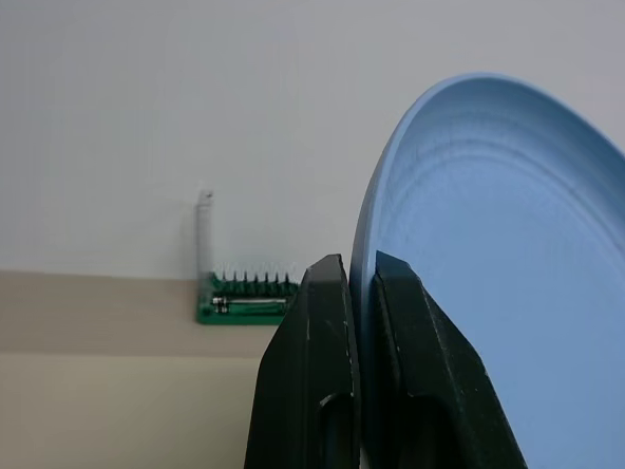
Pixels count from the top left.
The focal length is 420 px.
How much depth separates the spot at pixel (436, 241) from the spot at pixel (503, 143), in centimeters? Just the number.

3.0

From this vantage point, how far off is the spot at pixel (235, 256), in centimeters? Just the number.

66.0

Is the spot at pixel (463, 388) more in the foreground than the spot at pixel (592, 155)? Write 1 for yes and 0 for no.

1

